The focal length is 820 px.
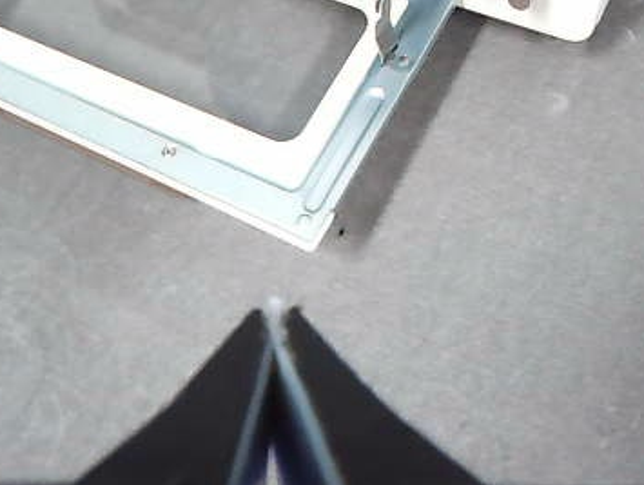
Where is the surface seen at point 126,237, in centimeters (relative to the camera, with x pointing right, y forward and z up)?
(-10.0, 41.4, 0.3)

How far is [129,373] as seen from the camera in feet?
1.263

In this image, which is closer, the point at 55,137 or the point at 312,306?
the point at 312,306

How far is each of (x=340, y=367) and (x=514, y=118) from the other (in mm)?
336

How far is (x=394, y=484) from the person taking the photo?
0.268 ft

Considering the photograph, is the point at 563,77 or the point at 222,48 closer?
the point at 563,77

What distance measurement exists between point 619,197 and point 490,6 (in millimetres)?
112

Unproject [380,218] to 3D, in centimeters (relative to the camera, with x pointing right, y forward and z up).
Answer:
(2.9, 40.6, 1.2)

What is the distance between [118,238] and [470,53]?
0.693ft

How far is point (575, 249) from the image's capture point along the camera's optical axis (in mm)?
390

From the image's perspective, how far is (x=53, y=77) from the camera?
1.331 feet

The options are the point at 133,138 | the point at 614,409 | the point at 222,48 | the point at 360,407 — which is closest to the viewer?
the point at 360,407

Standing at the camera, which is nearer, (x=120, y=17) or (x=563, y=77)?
(x=563, y=77)

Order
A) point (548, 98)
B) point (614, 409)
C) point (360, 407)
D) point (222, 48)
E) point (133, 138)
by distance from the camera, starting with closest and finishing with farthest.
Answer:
1. point (360, 407)
2. point (614, 409)
3. point (133, 138)
4. point (548, 98)
5. point (222, 48)

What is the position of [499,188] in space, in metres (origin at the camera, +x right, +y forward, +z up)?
(0.087, 0.407, 0.027)

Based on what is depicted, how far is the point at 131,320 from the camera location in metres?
0.395

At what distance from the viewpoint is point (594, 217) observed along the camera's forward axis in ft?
1.298

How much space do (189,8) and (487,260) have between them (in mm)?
228

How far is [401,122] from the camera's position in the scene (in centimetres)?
42.7

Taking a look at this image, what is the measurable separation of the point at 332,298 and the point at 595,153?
0.148 metres

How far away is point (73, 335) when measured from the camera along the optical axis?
394 millimetres

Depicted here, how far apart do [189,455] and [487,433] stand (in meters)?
0.293

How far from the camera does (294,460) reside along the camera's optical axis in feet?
0.340
